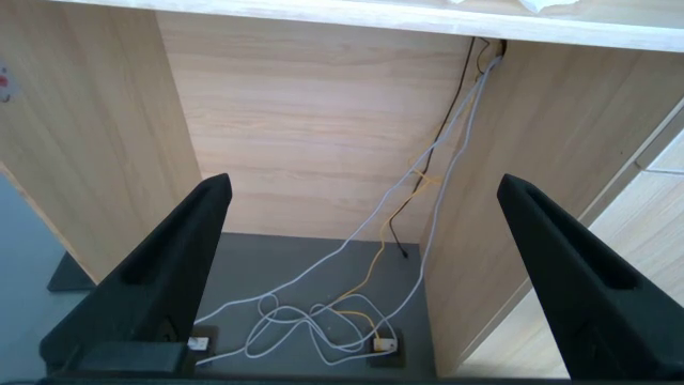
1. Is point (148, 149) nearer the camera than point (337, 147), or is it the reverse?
Point (148, 149)
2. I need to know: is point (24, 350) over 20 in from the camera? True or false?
True
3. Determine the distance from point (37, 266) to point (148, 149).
About 29.1 in
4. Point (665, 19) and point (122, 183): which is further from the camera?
Point (122, 183)
